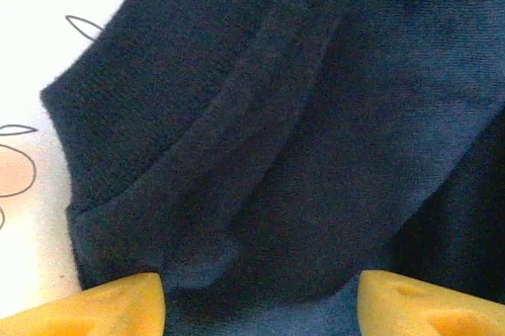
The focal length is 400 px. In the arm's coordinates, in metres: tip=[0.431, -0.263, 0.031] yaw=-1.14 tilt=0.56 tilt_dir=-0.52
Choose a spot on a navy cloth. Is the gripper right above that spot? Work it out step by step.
Navy cloth: at (324, 96)
Spot straight below the gripper: (257, 287)
Gap right in the picture ≈ 0.013 m
Gap up in the picture ≈ 0.046 m
Picture right, in the arm's axes = (cos(yaw), sin(yaw)) = (cos(-1.14), sin(-1.14)) = (0.418, -0.909)
Picture up, in the arm's axes = (-sin(yaw), cos(yaw)) = (0.909, 0.418)
Move = gap right × picture right + gap up × picture up = 0.013 × (0.418, -0.909) + 0.046 × (0.909, 0.418) = (0.047, 0.007) m
Target = tip + move = (0.431, -0.263) + (0.047, 0.007) = (0.478, -0.256) m
Distance to move = √(0.047² + 0.007²) = 0.048 m
Lined up (within 0.02 m)? 0.048 ≥ 0.02, so no
